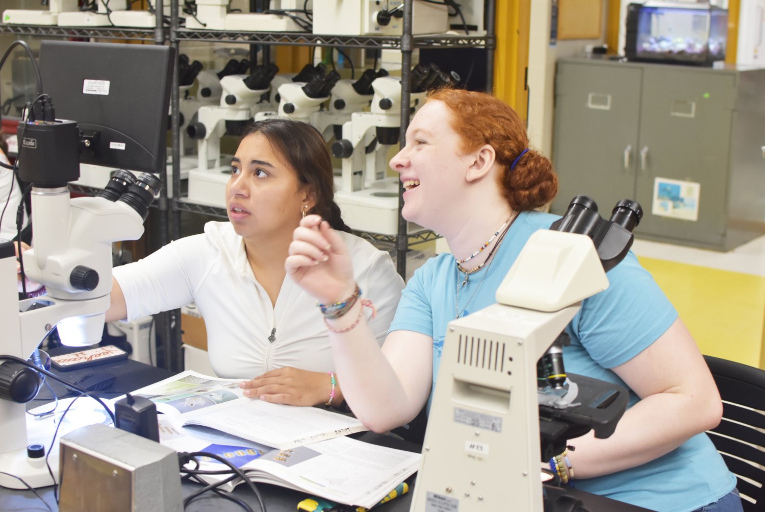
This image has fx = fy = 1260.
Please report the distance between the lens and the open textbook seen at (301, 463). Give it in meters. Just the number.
1.908

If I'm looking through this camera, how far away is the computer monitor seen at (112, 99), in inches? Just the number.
79.2

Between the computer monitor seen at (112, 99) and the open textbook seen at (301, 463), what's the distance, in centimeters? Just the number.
65.0

